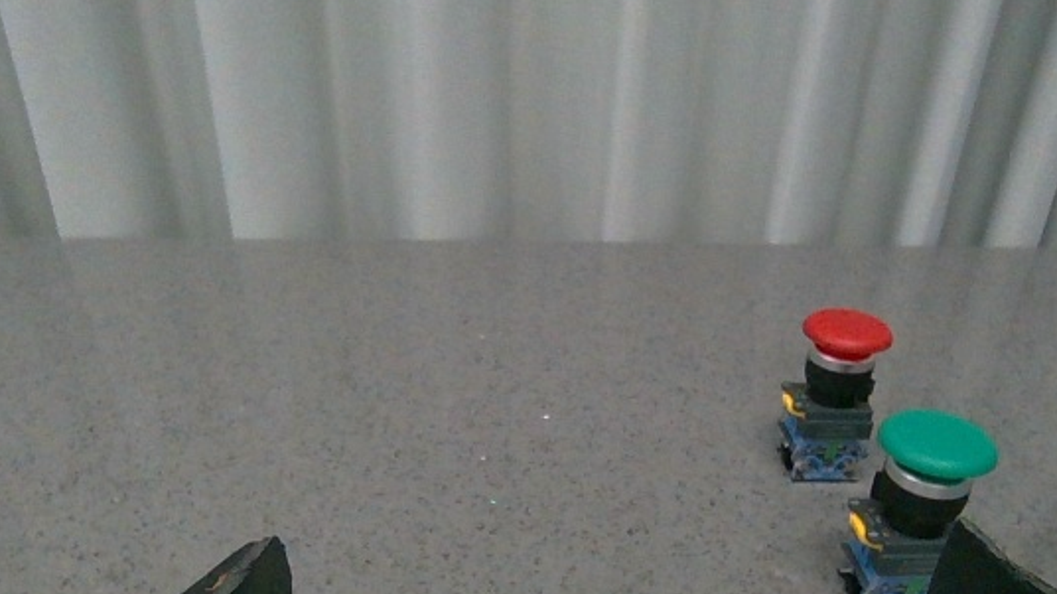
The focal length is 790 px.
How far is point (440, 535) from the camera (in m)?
0.337
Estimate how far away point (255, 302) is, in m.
0.561
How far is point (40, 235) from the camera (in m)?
0.703
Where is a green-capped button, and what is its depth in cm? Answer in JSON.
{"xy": [943, 446], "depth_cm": 26.4}
